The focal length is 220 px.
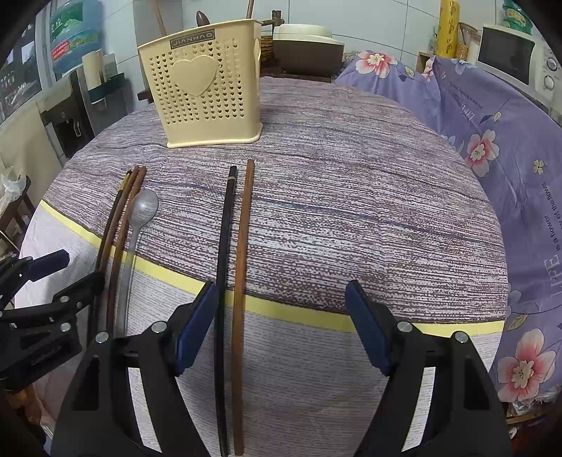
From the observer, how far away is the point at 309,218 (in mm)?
174

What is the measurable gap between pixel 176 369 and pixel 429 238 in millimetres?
200

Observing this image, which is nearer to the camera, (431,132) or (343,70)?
(431,132)

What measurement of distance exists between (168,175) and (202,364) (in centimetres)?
19.6

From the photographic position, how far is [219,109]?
0.721ft

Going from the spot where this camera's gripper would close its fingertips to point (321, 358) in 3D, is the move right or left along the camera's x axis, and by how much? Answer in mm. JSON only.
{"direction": "right", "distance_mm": 22}

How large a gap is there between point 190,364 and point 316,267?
0.10 meters

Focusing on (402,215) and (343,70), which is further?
(343,70)

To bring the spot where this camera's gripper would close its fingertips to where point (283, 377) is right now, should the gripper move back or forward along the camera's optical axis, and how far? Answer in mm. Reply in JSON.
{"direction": "back", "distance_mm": 30}

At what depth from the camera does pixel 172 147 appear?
25.7cm

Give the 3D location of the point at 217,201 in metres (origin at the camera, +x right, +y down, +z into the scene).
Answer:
(-0.058, -0.023, 0.187)

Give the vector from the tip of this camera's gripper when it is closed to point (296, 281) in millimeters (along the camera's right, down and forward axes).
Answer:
(9, -1, 9)

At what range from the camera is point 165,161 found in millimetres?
230

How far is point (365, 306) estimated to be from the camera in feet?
0.29

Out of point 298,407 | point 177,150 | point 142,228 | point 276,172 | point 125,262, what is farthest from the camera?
point 177,150

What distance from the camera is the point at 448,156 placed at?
0.25 metres

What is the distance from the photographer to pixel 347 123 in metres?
0.30

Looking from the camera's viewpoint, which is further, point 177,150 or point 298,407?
point 177,150

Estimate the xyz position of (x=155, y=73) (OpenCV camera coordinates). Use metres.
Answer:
(-0.148, -0.180, 0.171)

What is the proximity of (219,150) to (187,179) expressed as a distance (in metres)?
0.06

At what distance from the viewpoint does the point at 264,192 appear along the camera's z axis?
0.635 feet

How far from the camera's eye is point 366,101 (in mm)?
376

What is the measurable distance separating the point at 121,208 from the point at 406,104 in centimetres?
77.1

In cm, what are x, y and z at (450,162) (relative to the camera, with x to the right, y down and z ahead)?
(25.5, -9.7, 24.1)

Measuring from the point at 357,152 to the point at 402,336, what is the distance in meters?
0.22

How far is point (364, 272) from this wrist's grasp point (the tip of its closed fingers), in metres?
0.06

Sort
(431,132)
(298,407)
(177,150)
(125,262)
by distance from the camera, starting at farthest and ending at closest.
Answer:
(431,132) → (177,150) → (125,262) → (298,407)
